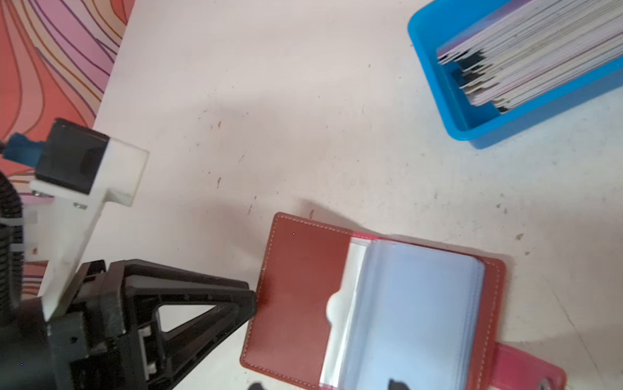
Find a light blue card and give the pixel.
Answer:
[416,323]

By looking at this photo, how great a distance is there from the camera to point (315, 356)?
23.0 cm

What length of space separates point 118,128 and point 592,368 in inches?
22.13

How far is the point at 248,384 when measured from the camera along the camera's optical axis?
272 millimetres

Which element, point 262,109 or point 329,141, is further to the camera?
point 262,109

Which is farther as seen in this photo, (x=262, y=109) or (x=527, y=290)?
(x=262, y=109)

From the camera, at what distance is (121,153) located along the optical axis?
185 mm

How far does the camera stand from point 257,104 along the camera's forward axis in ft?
1.168

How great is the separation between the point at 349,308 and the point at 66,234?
16.5cm

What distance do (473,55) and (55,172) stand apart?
0.228 meters

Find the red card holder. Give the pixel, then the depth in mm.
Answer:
[302,290], 240 mm

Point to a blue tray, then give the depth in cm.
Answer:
[438, 68], 21.5 cm

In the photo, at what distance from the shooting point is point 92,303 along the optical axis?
0.170 m

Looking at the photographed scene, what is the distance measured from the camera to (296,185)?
29.8cm

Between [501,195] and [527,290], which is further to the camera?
[501,195]

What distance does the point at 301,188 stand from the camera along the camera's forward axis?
0.964 ft

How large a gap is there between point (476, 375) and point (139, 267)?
204 millimetres

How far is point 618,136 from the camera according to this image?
0.183 meters

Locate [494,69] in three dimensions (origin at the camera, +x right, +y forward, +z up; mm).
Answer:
(100, 190, 64)

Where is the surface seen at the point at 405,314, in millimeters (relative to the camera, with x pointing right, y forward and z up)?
(57, 211, -69)
